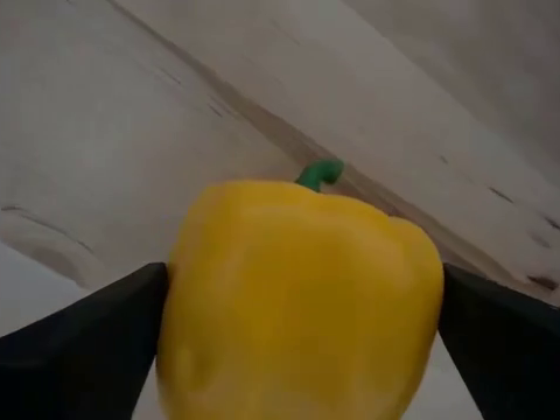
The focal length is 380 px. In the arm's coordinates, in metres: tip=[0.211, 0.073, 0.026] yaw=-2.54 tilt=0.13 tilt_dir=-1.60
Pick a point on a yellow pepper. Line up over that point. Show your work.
Yellow pepper: at (296, 291)
Spot straight below the gripper: (302, 277)
Offset right in the image ≈ -0.006 m
Offset up in the image ≈ 0.008 m, after correcting for the viewing angle (in raw pixels, the point is below the landing spot)
Image right, in the arm's axes = (cos(yaw), sin(yaw)) = (cos(-2.54), sin(-2.54)) = (-0.824, -0.566)
Image up, in the arm's axes = (-sin(yaw), cos(yaw)) = (0.566, -0.824)
Move = offset right * image right + offset up * image up = -0.006 * (-0.824, -0.566) + 0.008 * (0.566, -0.824) = (0.009, -0.003) m
New position = tip + move = (0.211, 0.073) + (0.009, -0.003) = (0.220, 0.070) m
Distance to move = sqrt(0.009^2 + (-0.003)^2) = 0.009 m
Lined up before moving (within 0.02 m)? 0.009 < 0.02, so yes
